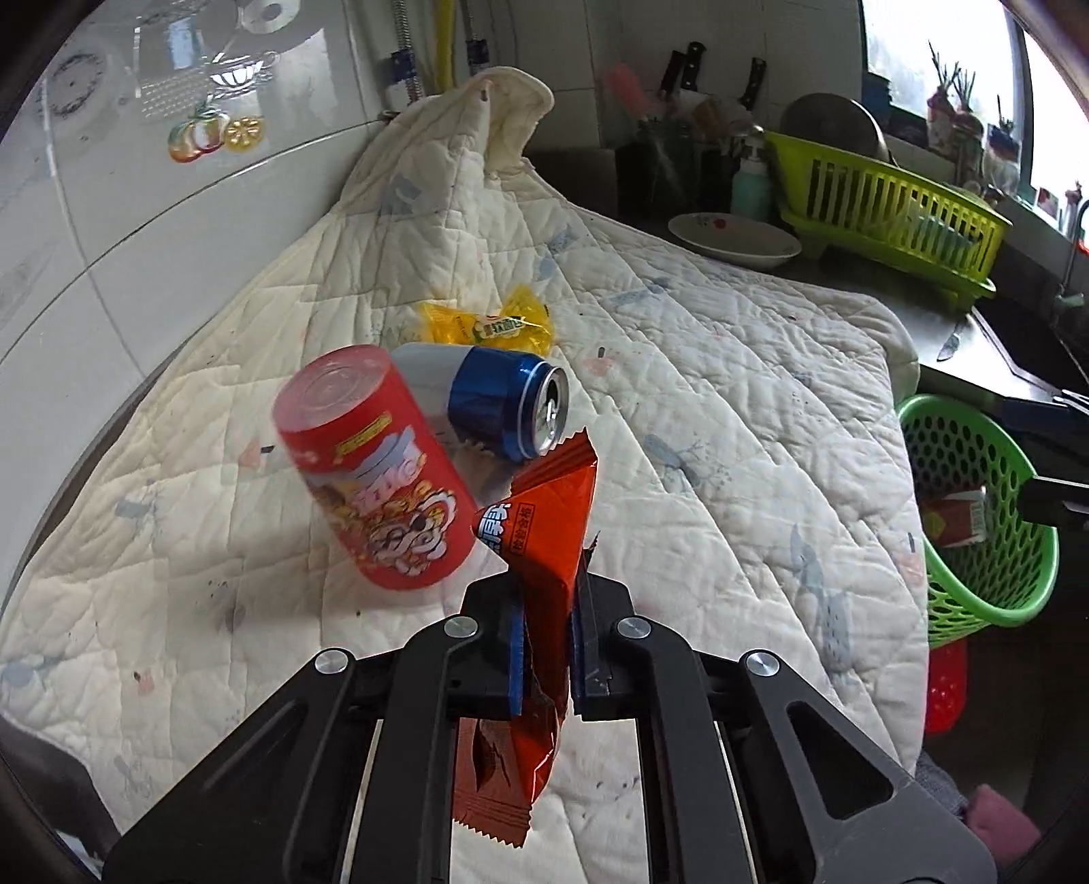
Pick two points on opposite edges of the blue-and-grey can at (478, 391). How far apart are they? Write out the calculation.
Actual size ≈ 5.5 cm
Edge pixels: (472, 440), (484, 346)
Size in pixels = √((484 - 472)² + (440 - 346)²) = 95 px
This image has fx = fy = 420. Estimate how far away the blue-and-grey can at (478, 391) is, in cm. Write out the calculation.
Distance = focal length · actual size / size in pixels = 420 · 5.5 / 95 = 24.3 cm
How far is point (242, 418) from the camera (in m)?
0.271
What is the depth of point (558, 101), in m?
0.514
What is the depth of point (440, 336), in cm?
32.8
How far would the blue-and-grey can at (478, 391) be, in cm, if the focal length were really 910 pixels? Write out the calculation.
Distance = focal length · actual size / size in pixels = 910 · 5.5 / 95 = 52.7 cm
